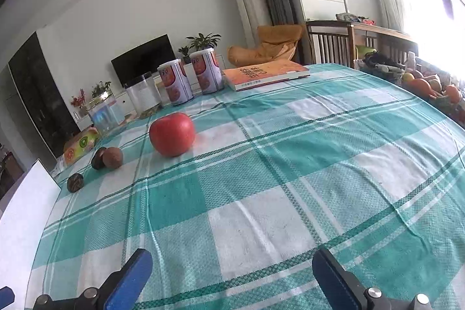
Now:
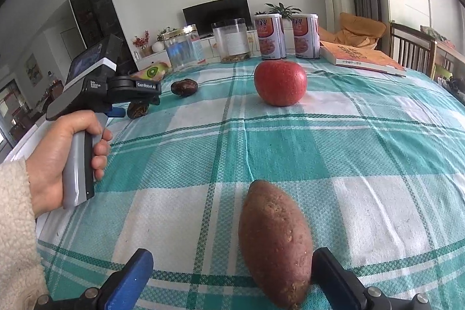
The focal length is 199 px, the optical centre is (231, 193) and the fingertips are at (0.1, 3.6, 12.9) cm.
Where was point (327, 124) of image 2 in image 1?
[212, 161]
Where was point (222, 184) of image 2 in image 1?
[131, 238]
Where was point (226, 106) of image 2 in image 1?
[136, 168]
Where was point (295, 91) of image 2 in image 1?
[181, 141]
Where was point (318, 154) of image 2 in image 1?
[200, 192]
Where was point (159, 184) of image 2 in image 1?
[95, 247]
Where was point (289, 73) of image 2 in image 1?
[173, 126]
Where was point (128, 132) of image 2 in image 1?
[71, 206]
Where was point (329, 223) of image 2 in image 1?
[203, 249]
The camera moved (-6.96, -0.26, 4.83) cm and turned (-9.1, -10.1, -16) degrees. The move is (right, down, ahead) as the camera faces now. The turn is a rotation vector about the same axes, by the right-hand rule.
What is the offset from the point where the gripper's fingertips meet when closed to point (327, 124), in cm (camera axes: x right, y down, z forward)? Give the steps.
In image 1: (212, 161)
Lens distortion: too large to triangulate
Depth by eye ≈ 19.3 cm
Right of the camera ≈ 10.6 cm
Down from the camera ≈ -7.7 cm
From the fingertips = (right, down, depth) − fingertips = (10.6, -7.7, 19.3) − (0.1, 3.6, 12.9) = (10.5, -11.3, 6.4) cm
Is that point where the fingertips would close? no
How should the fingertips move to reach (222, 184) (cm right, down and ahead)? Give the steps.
In image 1: (131, 238)
Lens distortion: too large to triangulate
Depth by eye ≈ 16.3 cm
Right of the camera = (x − centre x) × depth ÷ focal length = (222 − 231) × 16.3 ÷ 199 = -0.7 cm
Down from the camera = (y − centre y) × depth ÷ focal length = (184 − 193) × 16.3 ÷ 199 = -0.7 cm
From the fingertips = (right, down, depth) − fingertips = (-0.7, -0.7, 16.3) − (0.1, 3.6, 12.9) = (-0.8, -4.3, 3.4) cm
Is that point where the fingertips would close? no
